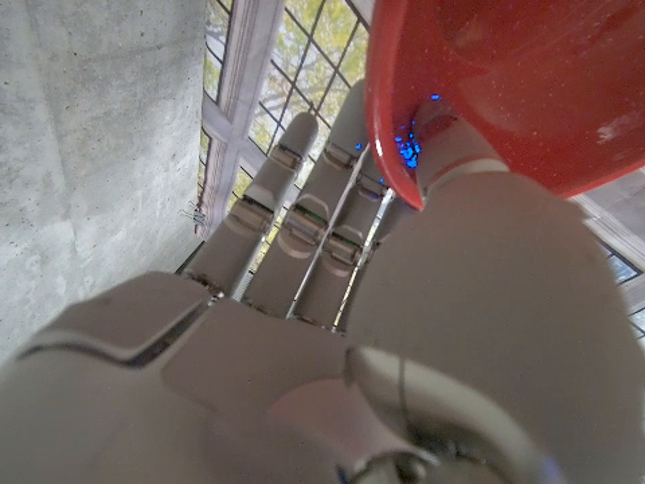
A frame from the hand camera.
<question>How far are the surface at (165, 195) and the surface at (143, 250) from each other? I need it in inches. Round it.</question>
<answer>8 inches</answer>
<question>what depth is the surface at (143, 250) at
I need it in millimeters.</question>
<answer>1037 millimeters</answer>
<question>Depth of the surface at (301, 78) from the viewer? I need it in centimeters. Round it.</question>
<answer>50 centimeters</answer>
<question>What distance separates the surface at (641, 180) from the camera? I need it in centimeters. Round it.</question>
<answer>41 centimeters</answer>
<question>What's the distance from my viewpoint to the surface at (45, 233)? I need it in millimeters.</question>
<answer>601 millimeters</answer>
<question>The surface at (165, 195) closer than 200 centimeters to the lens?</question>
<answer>Yes</answer>
